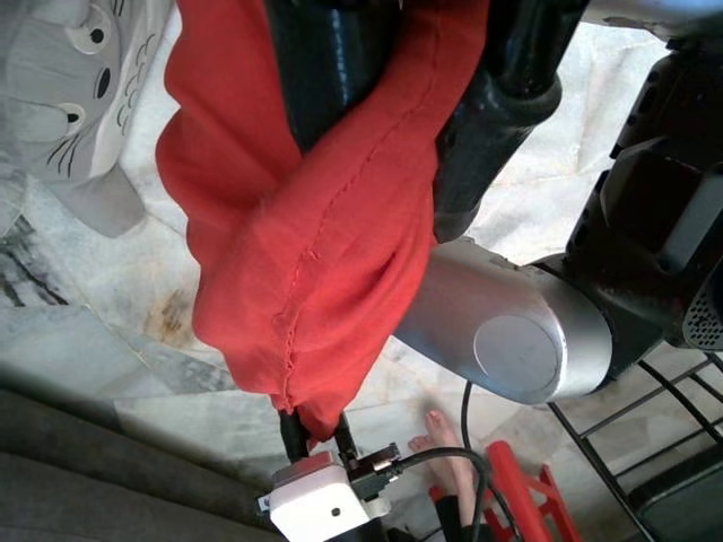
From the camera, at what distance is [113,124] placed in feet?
2.28

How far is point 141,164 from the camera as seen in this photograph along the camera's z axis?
0.79 metres

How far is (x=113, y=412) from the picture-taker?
1093mm

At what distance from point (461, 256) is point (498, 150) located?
0.934ft

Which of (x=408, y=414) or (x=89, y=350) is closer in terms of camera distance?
(x=89, y=350)

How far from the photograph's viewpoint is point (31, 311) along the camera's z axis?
907 mm

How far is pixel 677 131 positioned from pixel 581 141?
78.1cm

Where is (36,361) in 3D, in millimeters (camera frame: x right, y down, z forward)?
(-721, 202, 973)

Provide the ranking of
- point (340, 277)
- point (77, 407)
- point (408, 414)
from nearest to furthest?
point (340, 277) → point (77, 407) → point (408, 414)

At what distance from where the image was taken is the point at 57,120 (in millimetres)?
606

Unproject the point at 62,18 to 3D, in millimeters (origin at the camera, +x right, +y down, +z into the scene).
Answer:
(-364, -301, 533)

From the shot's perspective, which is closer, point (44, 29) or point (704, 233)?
point (704, 233)

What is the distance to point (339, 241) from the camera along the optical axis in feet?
0.21

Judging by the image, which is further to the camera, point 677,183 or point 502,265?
point 502,265

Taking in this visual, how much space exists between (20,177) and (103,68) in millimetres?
313

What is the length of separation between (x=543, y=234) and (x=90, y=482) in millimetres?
1106

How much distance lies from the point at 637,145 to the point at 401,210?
9.86 inches

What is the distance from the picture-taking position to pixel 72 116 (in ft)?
2.02

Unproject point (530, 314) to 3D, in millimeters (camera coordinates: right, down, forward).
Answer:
(106, 29, 290)

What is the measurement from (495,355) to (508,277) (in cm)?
5.5

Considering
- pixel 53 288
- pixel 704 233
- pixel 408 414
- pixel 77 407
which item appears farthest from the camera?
pixel 408 414

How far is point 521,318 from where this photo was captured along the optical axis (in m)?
0.29

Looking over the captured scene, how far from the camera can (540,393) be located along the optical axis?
29.2cm
